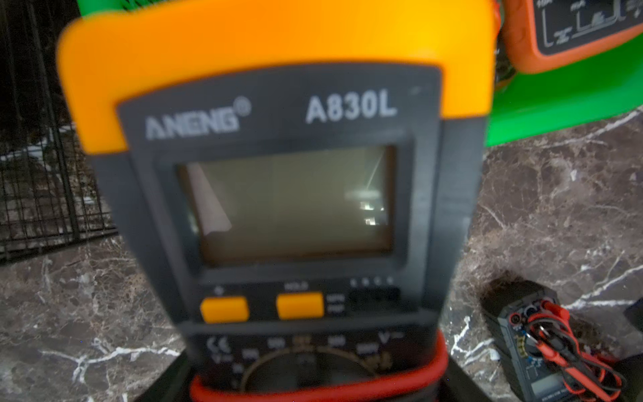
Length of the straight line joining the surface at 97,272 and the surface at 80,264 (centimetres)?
2 centimeters
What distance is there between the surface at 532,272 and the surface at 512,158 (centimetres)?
12 centimeters
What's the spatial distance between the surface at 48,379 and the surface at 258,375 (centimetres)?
37 centimeters
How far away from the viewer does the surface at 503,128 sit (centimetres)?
14 centimeters
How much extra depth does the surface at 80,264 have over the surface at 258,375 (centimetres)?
18 centimeters
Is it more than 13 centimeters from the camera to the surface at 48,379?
yep
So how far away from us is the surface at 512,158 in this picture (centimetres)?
24 centimeters
